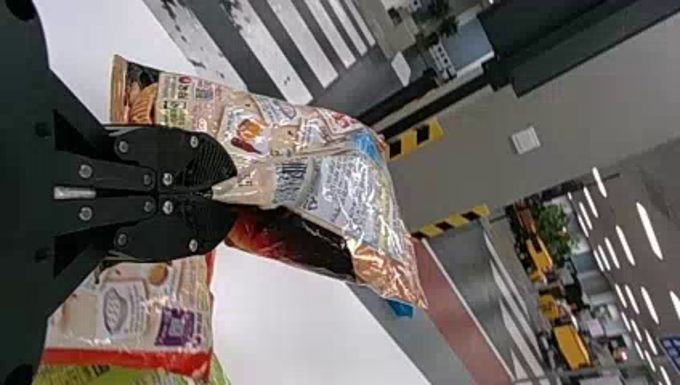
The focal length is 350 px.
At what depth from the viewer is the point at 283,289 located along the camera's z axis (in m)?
0.520

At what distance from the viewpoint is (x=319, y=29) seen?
3391 mm

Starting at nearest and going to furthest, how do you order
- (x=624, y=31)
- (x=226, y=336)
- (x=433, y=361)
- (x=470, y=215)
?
(x=226, y=336)
(x=624, y=31)
(x=470, y=215)
(x=433, y=361)

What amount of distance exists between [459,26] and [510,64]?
14845 mm

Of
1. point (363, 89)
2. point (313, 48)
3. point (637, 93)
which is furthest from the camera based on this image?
point (363, 89)

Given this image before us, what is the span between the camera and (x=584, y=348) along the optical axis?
7.183 metres

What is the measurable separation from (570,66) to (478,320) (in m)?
3.241

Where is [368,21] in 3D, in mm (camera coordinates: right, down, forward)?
(393, -2956, 6051)

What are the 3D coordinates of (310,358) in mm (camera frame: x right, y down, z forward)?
(-52, 246, 509)

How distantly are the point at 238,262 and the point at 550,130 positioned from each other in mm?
1973

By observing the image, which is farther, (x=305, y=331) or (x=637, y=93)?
(x=637, y=93)

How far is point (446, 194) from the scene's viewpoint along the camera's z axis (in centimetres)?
223.7

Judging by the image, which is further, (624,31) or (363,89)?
(363,89)

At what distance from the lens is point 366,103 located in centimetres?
383.0

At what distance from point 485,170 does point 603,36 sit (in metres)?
1.034

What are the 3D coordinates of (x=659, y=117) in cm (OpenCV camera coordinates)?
(159.6, -37.2, 175.5)

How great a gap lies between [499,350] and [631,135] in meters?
3.166

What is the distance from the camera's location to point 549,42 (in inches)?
42.83

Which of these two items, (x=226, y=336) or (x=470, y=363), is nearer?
(x=226, y=336)

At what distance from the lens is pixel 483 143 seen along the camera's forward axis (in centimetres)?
204.2

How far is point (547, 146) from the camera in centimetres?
194.9

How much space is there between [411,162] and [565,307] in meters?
7.508

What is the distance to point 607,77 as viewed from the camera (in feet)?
5.721
